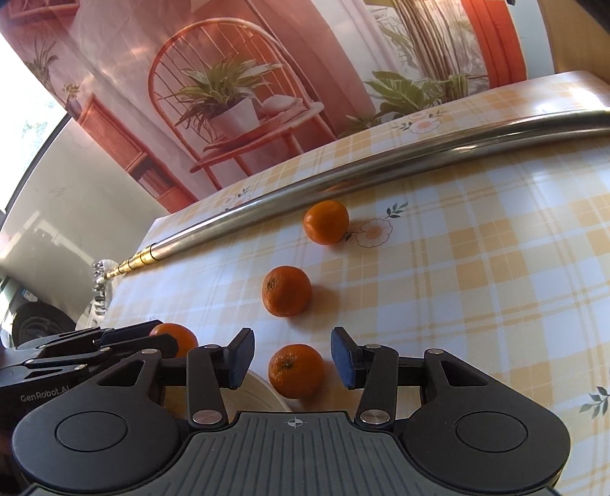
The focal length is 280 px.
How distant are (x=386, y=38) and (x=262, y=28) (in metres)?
0.257

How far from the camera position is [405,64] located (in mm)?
451

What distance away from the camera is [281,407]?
147mm

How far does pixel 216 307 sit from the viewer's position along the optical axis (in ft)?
0.928

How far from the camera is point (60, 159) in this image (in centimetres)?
89.2

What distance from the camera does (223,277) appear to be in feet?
1.001

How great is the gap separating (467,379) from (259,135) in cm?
74.6

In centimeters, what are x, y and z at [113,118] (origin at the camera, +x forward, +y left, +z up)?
(68.2, 56.3, 46.8)

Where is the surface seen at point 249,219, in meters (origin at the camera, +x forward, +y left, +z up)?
(0.322, 0.048, 0.054)

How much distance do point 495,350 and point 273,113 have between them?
0.683 meters

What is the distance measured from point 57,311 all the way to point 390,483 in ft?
5.398

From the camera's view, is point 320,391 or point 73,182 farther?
point 73,182

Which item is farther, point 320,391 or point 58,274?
point 58,274

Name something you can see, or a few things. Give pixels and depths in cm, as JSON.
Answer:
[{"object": "orange", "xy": [296, 370], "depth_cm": 16.2}]

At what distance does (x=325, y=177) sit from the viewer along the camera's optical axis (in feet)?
0.863

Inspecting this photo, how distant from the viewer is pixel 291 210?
11.70 inches

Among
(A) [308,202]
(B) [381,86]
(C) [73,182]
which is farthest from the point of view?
(C) [73,182]

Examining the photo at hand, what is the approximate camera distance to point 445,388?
2.42 inches
